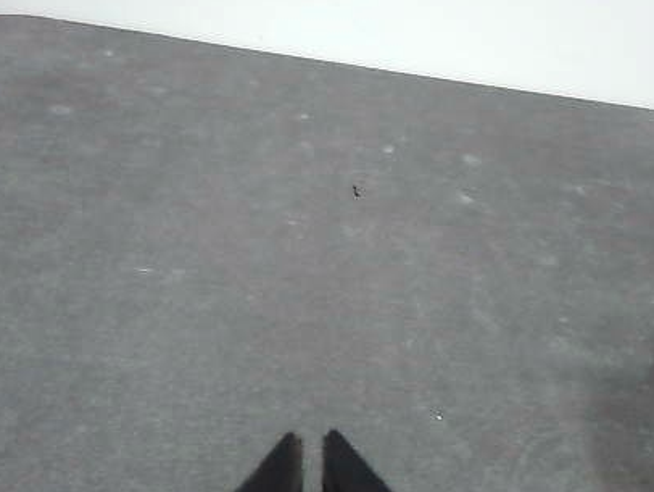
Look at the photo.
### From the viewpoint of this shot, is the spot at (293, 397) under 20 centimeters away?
no

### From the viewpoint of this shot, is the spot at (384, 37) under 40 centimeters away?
no

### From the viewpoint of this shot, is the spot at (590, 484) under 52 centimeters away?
yes

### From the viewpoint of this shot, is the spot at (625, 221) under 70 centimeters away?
yes

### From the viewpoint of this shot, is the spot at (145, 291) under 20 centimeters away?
no

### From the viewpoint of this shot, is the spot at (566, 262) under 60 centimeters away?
yes

